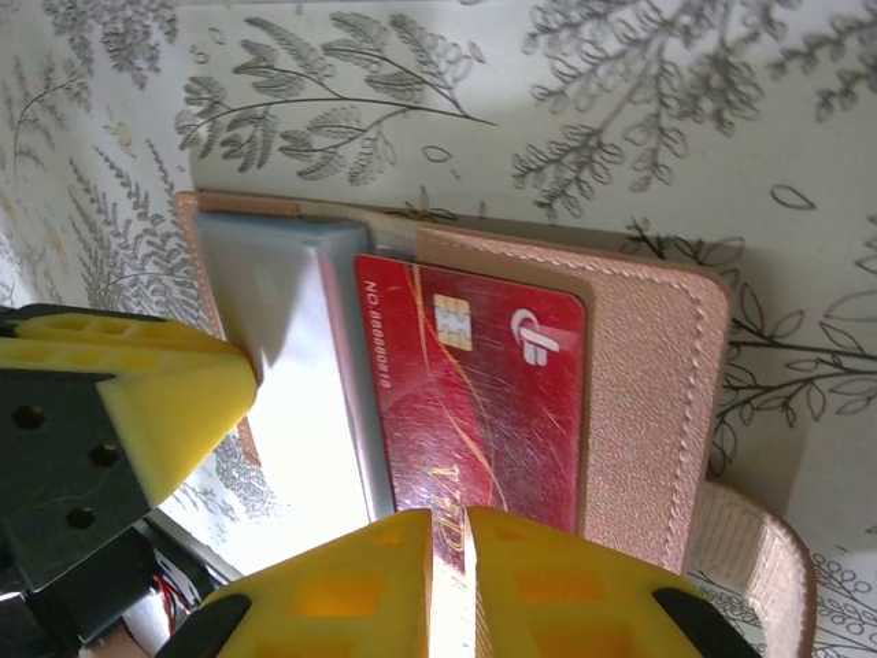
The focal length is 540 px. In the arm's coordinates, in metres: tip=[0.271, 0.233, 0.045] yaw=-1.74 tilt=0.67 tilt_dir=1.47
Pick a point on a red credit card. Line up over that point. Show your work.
Red credit card: pixel (480, 355)
Spot straight below the gripper: (516, 462)
Error right in the picture ~ -0.010 m
Error up in the picture ~ 0.023 m
Picture right, in the arm's axes = (cos(yaw), sin(yaw)) = (cos(-1.74), sin(-1.74)) = (-0.168, -0.986)
Picture up, in the arm's axes = (-sin(yaw), cos(yaw)) = (0.986, -0.168)
Move = error right * picture right + error up * picture up = -0.010 * (-0.168, -0.986) + 0.023 * (0.986, -0.168) = (0.024, 0.006) m
Goal = tip + move = (0.271, 0.233) + (0.024, 0.006) = (0.295, 0.239) m
Distance to move = sqrt(0.024**2 + 0.006**2) = 0.025 m
Lined up before moving (within 0.02 m)? 0.025 >= 0.02, so no
